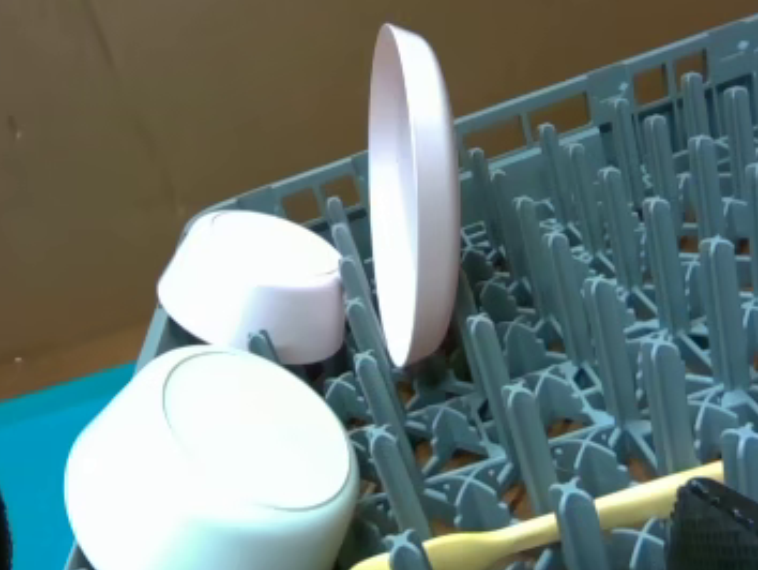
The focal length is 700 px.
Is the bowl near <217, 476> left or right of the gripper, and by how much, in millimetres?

42 mm to the left

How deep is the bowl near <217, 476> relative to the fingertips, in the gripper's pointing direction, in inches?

approx. 4.6 in

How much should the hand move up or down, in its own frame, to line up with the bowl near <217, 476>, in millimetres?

98 mm down

